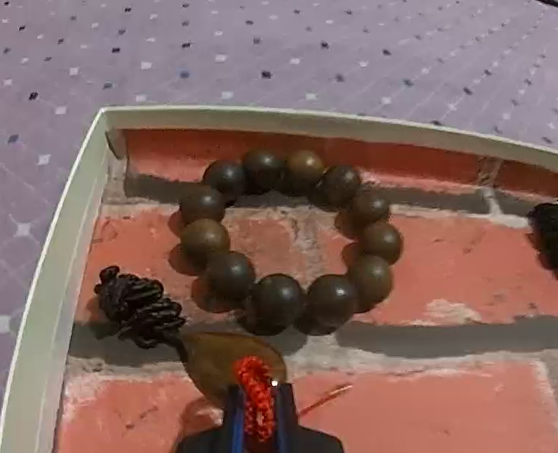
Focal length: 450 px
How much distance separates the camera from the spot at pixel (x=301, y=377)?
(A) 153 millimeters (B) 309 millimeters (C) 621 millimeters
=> A
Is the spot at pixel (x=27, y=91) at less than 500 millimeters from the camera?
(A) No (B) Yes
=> B
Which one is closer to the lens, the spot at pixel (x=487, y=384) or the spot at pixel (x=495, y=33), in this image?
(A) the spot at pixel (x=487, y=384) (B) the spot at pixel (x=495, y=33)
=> A
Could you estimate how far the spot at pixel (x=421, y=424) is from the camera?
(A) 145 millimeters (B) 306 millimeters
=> A
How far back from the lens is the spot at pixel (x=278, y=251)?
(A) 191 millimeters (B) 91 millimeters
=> A
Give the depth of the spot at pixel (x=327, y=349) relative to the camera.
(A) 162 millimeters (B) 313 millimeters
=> A
